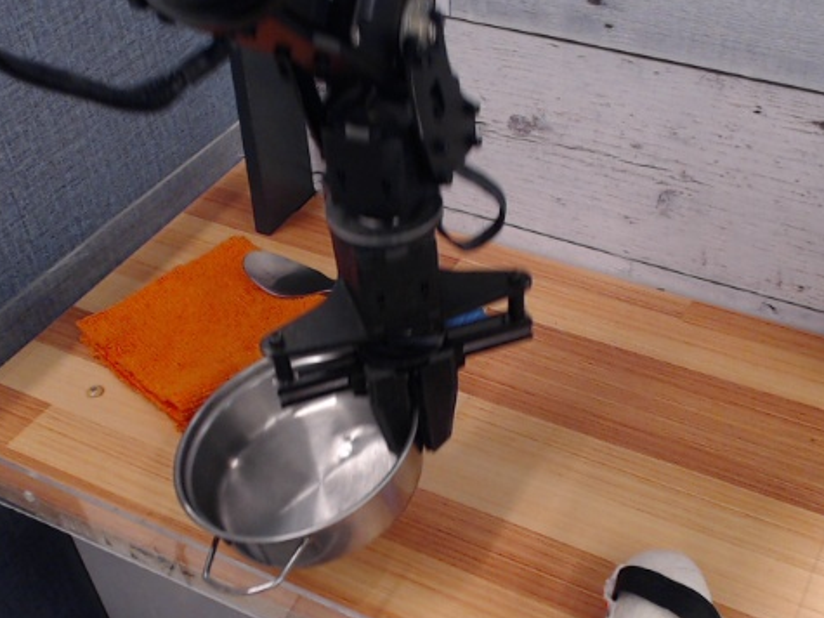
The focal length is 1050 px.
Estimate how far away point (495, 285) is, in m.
0.394
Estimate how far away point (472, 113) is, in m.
0.352
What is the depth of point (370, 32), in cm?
27.7
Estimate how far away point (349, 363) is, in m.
0.394
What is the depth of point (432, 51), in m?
0.310
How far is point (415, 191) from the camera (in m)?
0.342
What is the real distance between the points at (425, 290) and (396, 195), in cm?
4.5
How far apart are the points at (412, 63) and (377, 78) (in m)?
0.012
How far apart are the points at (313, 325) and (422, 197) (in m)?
0.067
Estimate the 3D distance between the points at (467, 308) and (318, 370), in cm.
6.0
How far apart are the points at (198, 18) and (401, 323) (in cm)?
15.8
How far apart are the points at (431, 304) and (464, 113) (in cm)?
6.8
